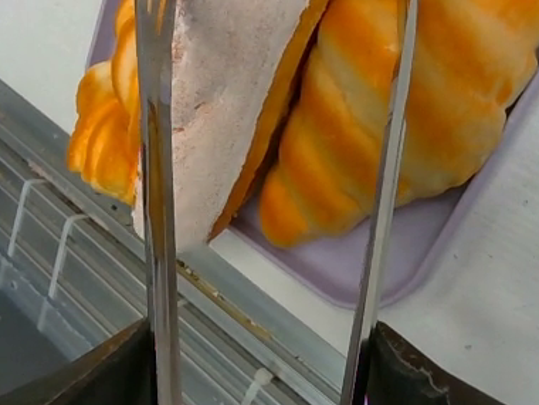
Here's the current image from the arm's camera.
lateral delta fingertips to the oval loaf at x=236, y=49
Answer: left by 1.1 centimeters
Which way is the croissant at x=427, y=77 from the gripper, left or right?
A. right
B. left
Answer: A
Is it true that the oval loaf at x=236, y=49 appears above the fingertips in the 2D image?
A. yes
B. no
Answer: A
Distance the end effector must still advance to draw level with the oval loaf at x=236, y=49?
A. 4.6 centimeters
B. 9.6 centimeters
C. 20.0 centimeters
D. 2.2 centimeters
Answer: B
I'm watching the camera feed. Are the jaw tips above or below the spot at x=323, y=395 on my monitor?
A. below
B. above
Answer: B
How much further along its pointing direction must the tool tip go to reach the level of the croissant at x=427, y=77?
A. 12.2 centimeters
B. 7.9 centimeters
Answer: B
